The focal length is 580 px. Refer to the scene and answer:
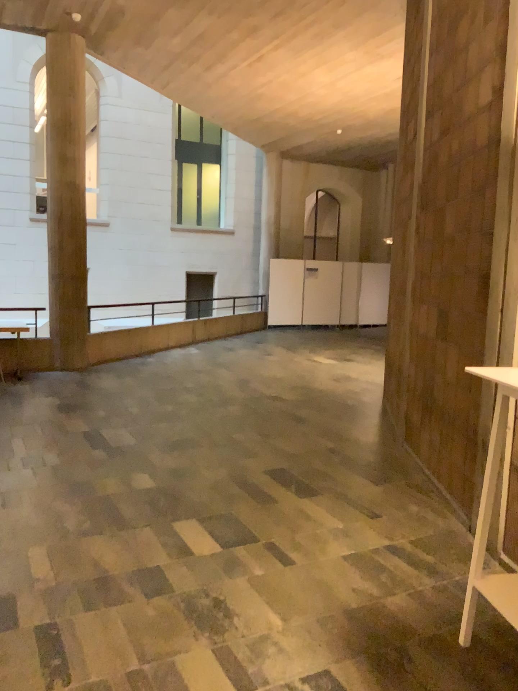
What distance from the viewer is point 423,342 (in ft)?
15.3

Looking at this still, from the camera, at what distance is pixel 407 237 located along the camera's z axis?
498 cm

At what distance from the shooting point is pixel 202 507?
12.4ft

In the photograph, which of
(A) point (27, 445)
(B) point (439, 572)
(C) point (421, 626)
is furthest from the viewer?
(A) point (27, 445)

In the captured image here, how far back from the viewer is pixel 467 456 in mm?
3529

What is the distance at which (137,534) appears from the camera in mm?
3354

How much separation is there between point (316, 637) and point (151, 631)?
701mm

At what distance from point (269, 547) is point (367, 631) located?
2.82ft

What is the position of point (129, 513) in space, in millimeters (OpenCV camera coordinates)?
(-824, 1068, 3643)

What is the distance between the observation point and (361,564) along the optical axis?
3105 mm

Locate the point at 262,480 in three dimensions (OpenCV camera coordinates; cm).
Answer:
(1, 101, 427)

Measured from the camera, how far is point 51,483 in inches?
161

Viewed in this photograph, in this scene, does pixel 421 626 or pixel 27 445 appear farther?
pixel 27 445

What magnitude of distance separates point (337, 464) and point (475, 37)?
3175 mm

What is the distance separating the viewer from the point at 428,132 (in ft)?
15.0

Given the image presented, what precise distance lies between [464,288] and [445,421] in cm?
93

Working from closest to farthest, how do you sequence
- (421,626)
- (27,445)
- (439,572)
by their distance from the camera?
(421,626)
(439,572)
(27,445)

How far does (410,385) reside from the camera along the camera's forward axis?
498 cm

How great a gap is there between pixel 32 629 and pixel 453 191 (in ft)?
11.8

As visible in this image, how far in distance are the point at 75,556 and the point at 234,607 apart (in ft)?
3.18

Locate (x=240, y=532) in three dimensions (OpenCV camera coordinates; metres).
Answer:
(-0.12, 1.12, 3.44)
